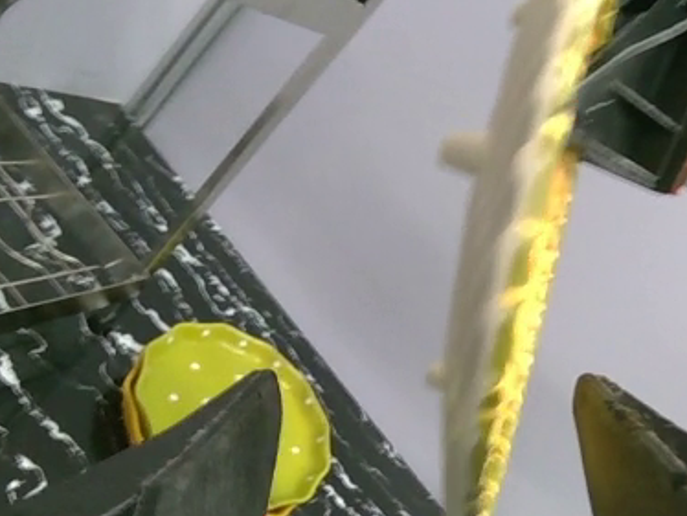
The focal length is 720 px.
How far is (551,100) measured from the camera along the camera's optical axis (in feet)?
0.329

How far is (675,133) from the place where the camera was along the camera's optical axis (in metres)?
0.263

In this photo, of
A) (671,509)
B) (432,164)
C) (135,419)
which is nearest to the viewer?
(671,509)

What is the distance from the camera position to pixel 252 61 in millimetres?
941

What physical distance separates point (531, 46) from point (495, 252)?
0.112 ft

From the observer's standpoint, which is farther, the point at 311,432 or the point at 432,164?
the point at 432,164

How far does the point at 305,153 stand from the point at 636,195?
0.401 metres

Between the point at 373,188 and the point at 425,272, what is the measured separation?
120 mm

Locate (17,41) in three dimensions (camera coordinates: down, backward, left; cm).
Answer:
(-22.6, -81.3, 33.8)

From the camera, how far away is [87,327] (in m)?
0.661

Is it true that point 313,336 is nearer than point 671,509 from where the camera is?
No

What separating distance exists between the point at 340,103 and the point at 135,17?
0.840ft

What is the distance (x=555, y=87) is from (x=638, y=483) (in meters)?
0.059

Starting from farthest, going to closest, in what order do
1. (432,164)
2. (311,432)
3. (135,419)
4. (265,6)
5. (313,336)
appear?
(313,336) > (432,164) > (311,432) > (135,419) > (265,6)

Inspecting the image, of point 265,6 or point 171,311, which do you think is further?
point 171,311

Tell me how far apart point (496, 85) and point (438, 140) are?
0.091 metres

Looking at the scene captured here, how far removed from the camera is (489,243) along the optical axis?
0.358ft

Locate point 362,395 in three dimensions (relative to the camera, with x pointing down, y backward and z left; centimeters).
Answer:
(17.3, -89.4, -2.5)

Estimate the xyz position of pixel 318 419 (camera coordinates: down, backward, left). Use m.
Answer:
(0.160, -0.712, 0.024)

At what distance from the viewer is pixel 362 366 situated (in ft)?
2.928

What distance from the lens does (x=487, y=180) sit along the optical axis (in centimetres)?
12.0

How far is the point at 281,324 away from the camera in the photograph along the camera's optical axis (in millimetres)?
887

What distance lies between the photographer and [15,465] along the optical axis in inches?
20.42
